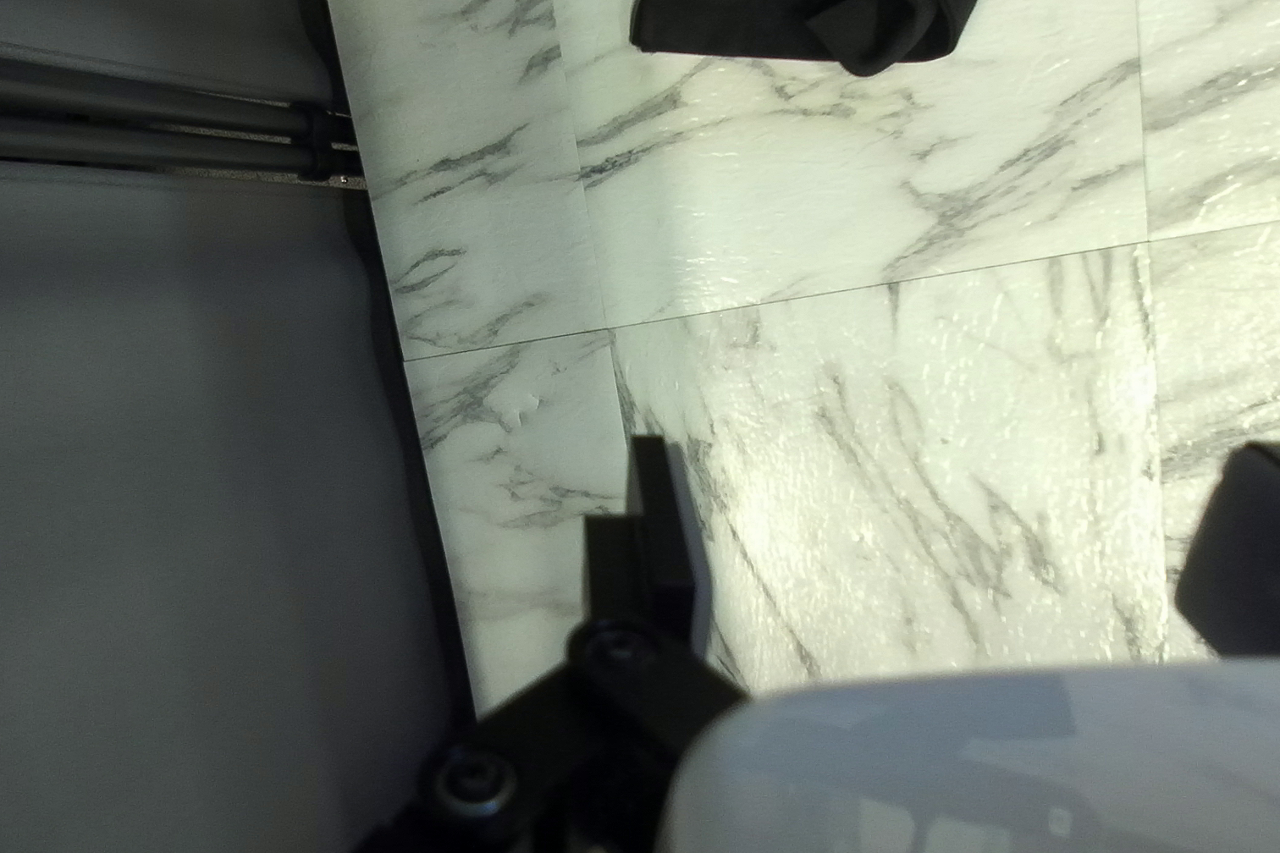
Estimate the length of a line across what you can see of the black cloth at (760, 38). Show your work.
True span ≈ 18.1 cm
Edges: (631, 38), (958, 38)
Span in the image = 958 - 631 = 327 px
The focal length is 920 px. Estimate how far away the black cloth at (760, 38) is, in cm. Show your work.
Distance from the camera = focal length × true span / span in the image = 920 × 18.1 / 327 = 50.9 cm
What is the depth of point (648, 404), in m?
0.608
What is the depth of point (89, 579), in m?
0.441
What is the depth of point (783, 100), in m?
0.534
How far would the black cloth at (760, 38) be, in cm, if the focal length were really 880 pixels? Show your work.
Distance from the camera = focal length × true span / span in the image = 880 × 18.1 / 327 = 48.7 cm
